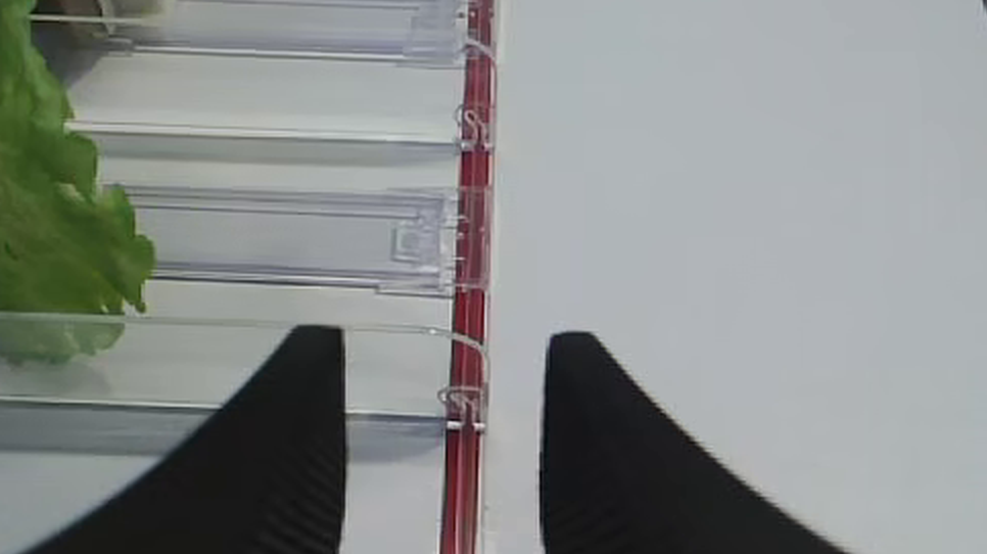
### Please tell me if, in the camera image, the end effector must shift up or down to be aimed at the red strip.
down

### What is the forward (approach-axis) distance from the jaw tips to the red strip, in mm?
124

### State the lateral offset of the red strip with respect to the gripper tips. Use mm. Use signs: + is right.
3

